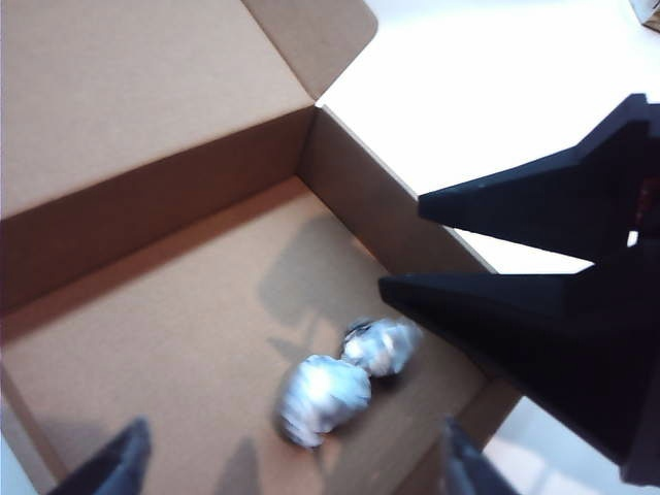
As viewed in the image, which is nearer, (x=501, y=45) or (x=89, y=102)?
(x=89, y=102)

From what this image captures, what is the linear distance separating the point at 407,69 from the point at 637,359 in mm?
368

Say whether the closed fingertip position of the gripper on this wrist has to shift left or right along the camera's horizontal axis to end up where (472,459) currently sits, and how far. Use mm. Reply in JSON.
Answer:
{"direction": "right", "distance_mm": 33}

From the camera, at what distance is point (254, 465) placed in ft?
0.707

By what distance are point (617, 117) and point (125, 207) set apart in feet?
0.688

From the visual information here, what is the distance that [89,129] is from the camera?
21.1 centimetres

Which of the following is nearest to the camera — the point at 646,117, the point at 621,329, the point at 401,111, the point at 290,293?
the point at 621,329

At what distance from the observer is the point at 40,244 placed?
0.669 feet

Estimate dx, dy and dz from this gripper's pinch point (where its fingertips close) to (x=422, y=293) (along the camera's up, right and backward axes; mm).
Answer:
(24, 36, -52)

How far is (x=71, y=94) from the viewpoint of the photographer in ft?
0.701

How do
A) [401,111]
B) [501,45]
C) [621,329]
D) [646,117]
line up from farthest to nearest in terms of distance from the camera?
1. [501,45]
2. [401,111]
3. [646,117]
4. [621,329]

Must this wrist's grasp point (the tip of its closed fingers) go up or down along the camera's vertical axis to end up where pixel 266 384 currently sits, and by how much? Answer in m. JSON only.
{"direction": "down", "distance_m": 0.031}

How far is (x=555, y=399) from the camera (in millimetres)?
132

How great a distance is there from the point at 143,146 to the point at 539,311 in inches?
7.27

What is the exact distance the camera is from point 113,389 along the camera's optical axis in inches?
8.47

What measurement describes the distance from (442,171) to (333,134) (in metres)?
0.127

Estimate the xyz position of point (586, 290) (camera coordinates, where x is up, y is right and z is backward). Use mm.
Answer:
(-10, 62, -117)

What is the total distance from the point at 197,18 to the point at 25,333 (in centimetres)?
18.5

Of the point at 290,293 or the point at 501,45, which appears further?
the point at 501,45

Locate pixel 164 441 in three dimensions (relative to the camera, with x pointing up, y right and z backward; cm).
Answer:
(-8.6, -7.8, -21.0)

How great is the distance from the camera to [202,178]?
0.828 ft

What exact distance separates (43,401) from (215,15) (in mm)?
217

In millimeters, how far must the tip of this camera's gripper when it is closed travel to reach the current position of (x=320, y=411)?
121

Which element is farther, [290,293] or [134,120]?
[290,293]

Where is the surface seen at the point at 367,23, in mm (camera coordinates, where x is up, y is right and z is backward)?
(129, 17, -270)

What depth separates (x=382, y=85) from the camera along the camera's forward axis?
16.07 inches

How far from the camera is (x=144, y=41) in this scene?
0.241m
